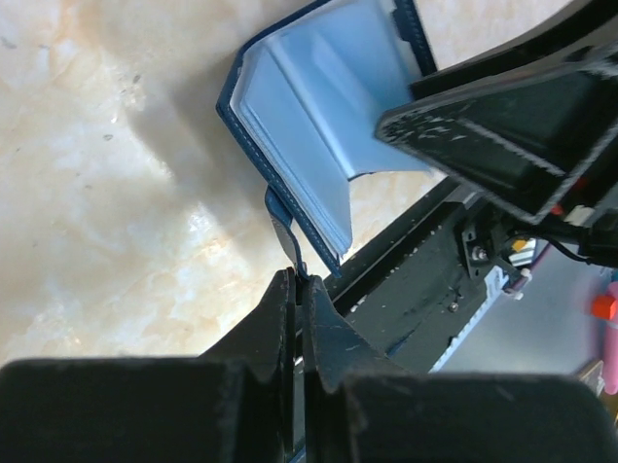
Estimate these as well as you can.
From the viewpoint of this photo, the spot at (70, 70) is 16.3 cm away.
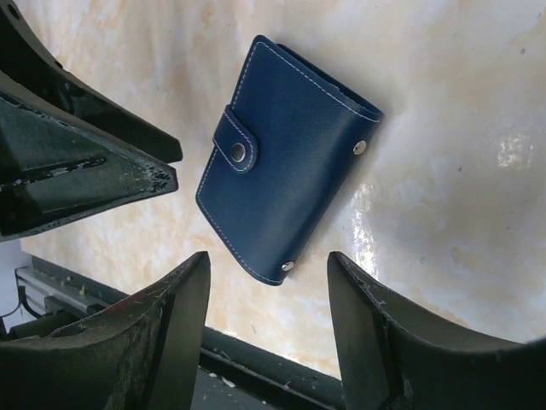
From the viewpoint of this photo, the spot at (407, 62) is 14.5 cm away.
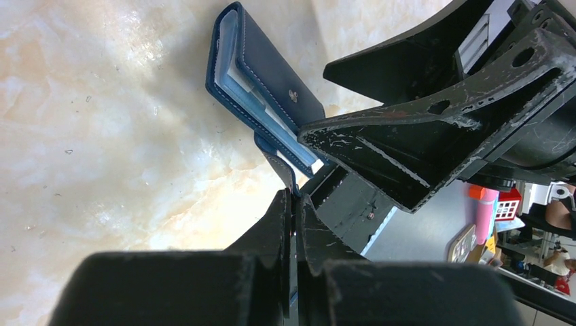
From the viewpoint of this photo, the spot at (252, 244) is 8.2 cm away.
